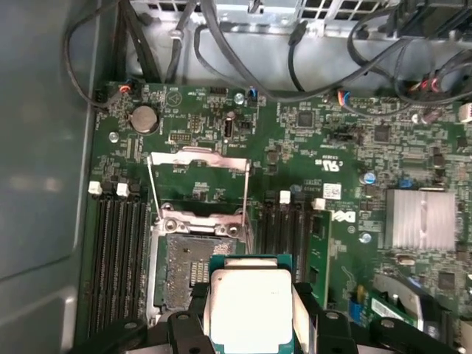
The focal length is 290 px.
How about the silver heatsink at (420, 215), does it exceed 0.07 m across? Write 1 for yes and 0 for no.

0

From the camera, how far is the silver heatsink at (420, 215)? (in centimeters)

20.6

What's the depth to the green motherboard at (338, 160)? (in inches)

8.7

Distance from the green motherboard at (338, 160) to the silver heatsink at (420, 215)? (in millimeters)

69

